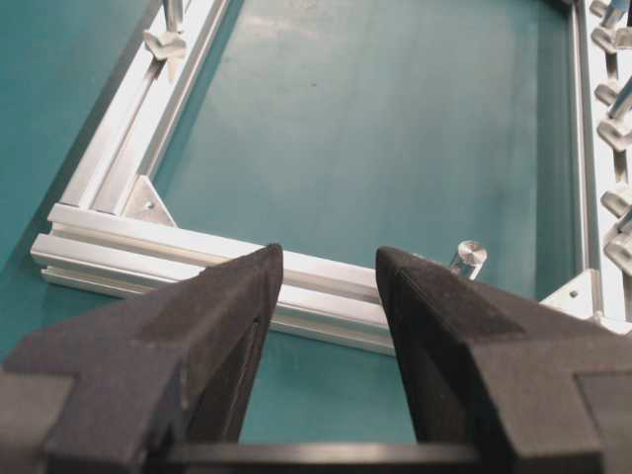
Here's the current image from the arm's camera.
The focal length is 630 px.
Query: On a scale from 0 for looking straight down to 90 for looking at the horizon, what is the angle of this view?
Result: About 32 degrees
